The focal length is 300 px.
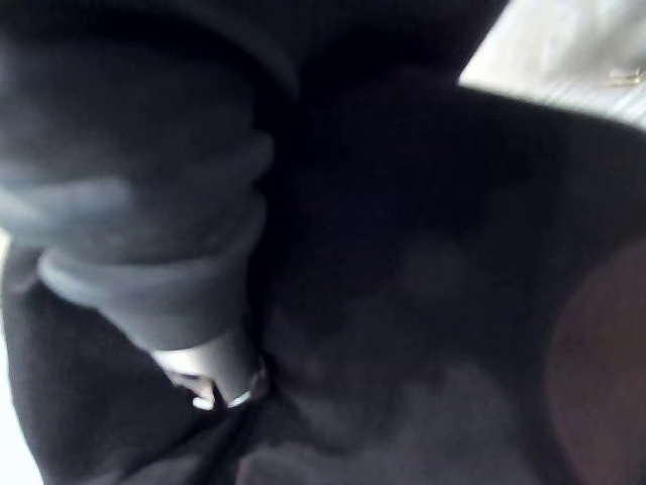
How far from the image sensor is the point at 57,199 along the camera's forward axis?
0.041 metres

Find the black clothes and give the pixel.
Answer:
(424, 303)

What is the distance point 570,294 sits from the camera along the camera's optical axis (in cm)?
9.7

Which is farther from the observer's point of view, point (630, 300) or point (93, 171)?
point (630, 300)

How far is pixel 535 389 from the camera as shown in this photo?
0.235 ft

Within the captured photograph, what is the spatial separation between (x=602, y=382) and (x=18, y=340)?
0.442 ft

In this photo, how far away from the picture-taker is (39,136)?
0.137ft

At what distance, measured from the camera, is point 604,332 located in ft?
0.301

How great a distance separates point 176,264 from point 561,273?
122 millimetres

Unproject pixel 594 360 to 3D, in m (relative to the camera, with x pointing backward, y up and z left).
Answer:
(-0.091, -0.032, -0.084)

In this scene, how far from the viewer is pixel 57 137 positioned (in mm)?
38

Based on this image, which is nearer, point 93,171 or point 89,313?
point 93,171

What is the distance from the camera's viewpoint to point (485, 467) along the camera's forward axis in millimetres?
94

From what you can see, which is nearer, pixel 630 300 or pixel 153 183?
pixel 153 183

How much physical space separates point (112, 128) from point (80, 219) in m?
0.014

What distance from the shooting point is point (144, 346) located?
0.066 meters

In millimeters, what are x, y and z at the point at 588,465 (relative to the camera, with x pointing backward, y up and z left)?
(-61, -43, -56)
